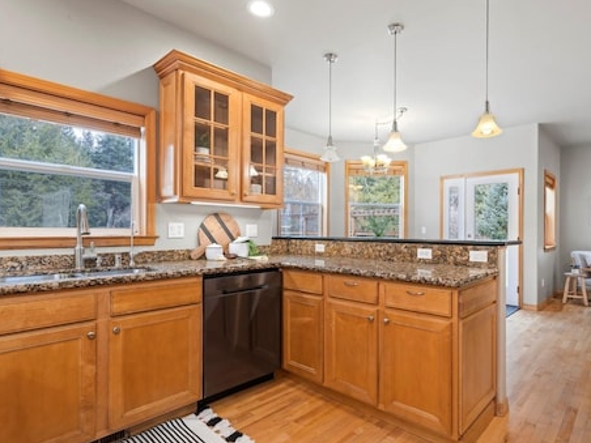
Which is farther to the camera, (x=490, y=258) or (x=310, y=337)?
(x=310, y=337)

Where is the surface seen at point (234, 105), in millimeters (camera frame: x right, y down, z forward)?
(-442, -890, 2829)

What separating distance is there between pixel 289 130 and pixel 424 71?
2447mm

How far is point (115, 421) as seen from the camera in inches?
77.3

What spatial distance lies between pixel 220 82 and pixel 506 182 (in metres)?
4.40

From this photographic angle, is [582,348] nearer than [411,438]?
No

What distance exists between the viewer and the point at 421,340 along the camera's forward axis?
5.96 feet

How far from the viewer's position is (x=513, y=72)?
3.24 meters

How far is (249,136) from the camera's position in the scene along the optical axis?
2.89 metres

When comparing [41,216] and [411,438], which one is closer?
[411,438]

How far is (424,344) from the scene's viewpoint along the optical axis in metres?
1.80

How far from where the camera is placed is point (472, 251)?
7.04 feet

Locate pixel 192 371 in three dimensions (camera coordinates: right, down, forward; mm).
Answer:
(-611, 927, 2237)

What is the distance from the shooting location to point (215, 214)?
3043mm

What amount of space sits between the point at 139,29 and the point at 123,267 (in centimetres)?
168

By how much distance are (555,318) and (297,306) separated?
386 cm

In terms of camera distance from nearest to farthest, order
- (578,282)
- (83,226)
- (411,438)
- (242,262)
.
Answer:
(411,438)
(83,226)
(242,262)
(578,282)

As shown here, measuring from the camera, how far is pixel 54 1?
2.41 meters

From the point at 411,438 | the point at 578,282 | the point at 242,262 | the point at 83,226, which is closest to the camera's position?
the point at 411,438

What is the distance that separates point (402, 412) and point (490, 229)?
422cm

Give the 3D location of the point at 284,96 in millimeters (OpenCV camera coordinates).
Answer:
(-70, -1063, 3070)

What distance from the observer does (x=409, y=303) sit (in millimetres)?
1880

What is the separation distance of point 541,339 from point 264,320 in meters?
3.05
